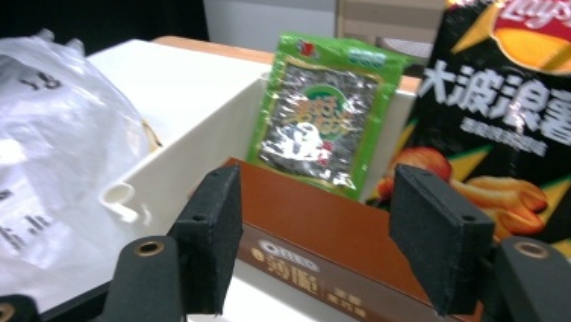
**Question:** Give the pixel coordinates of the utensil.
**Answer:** not in the image

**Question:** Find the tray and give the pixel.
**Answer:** (188, 153)

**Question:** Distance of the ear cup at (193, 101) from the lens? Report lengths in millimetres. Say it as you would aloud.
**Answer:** can't see any ear cup

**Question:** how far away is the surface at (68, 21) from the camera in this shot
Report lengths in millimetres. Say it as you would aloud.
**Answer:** one thousand two hundred seventy millimetres

